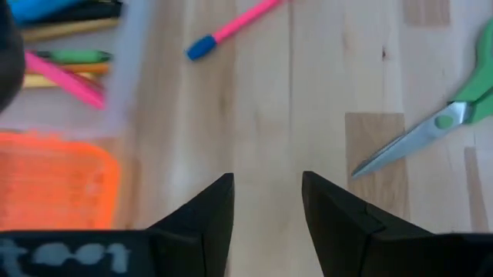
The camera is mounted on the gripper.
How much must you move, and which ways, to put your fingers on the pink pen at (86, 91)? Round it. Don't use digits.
thirteen centimetres to the left, three centimetres up, nine centimetres forward
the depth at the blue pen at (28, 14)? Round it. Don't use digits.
nineteen centimetres
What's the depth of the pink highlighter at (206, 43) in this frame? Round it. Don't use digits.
twenty centimetres
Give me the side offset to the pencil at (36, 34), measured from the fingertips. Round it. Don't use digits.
nineteen centimetres to the left
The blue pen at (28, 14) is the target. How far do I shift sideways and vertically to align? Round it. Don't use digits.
eighteen centimetres to the left, eight centimetres up
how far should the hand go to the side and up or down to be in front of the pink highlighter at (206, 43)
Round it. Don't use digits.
four centimetres to the left, six centimetres up
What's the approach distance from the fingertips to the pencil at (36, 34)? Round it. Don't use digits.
twelve centimetres
